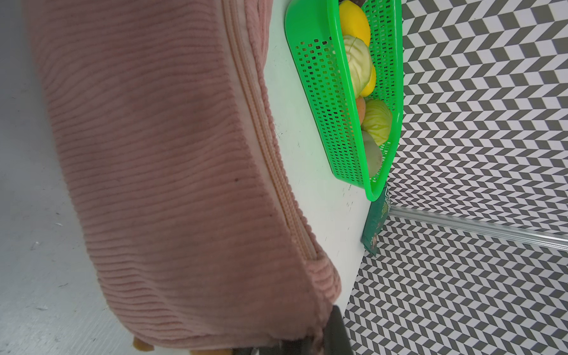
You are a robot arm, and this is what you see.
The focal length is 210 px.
I'd like the distance from the camera to the surface at 412,334. Give it in cm. Number only. 66.8
Ranking the surface at 538,59 and the surface at 387,194 by distance from the camera, which comes out farther? surface at 387,194
Report the depth value at the surface at 433,6. Give it in cm. Number only. 41.0
From this vantage point, how far off is the surface at 184,55, in cm? Number only. 9.6
